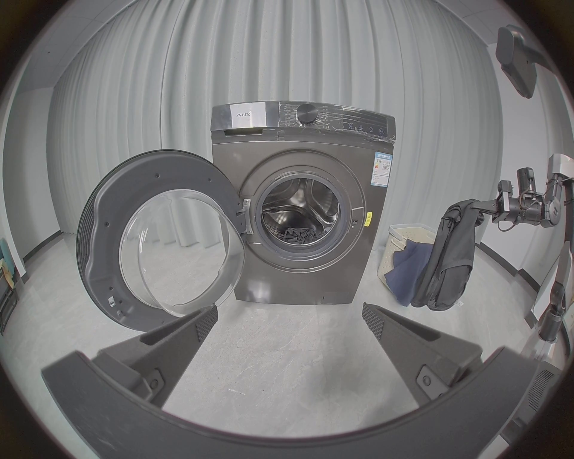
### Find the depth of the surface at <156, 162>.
Around 8.8 inches

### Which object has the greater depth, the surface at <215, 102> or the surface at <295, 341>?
The surface at <215, 102>

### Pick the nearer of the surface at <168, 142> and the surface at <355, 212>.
The surface at <355, 212>

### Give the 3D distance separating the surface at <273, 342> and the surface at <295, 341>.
Around 3.7 inches

